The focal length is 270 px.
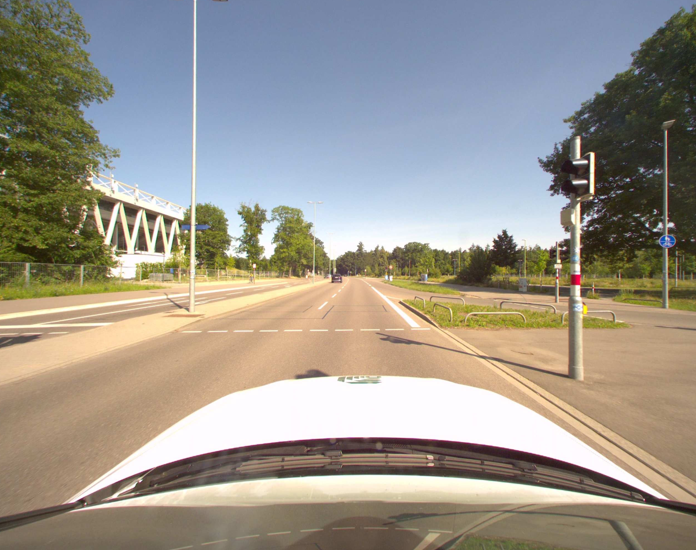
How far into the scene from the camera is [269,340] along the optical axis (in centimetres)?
640

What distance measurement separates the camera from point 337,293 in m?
21.5

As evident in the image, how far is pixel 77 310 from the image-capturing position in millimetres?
13223

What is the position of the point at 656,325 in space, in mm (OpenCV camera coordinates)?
(9248, 1494, 7771)

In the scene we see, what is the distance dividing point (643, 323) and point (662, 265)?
53.9 metres

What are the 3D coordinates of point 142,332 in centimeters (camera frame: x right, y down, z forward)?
(-546, 153, 733)

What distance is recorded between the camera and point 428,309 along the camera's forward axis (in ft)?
33.7

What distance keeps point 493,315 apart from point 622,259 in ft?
102

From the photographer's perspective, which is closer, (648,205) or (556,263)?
(556,263)

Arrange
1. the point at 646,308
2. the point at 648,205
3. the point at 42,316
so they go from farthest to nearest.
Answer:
1. the point at 648,205
2. the point at 646,308
3. the point at 42,316

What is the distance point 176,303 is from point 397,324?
13.8 meters

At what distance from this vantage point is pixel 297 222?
78.1 m

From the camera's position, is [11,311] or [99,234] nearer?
[11,311]

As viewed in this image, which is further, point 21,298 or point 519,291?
point 519,291

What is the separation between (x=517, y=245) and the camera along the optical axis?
29.3 m

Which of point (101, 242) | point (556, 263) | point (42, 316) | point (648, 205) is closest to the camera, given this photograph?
point (42, 316)

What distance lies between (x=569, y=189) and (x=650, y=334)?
19.1ft

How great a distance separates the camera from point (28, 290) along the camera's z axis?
55.5 feet

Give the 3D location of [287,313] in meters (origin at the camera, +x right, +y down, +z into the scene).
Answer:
(-2.45, 1.53, 10.95)

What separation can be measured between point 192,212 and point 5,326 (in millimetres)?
6705

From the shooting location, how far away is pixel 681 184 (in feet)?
47.2

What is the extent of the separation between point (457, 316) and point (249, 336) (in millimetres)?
6394

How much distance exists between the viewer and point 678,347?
5297mm
